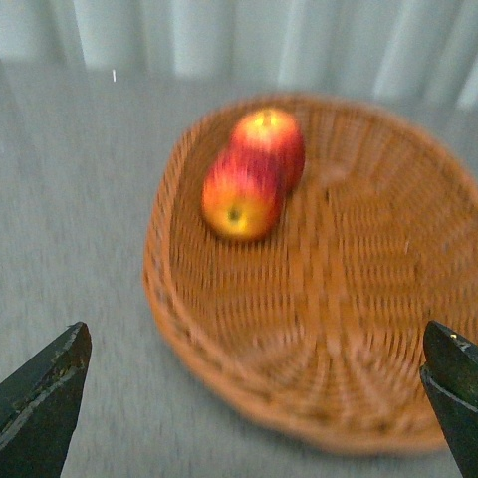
Looking at this frame, should the TCP go left to align with the apple basket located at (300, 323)?
=> No
my fingertips and the red apple located at (242, 188): how far apart (metres)? Answer in a sentence.
=> The gap from the gripper tips to the red apple located at (242, 188) is around 0.191 meters.
how far till the fingertips are even with the apple basket
Report lengths in metres. Answer in a sentence.
=> The gripper's remaining advance to be level with the apple basket is 0.127 meters.
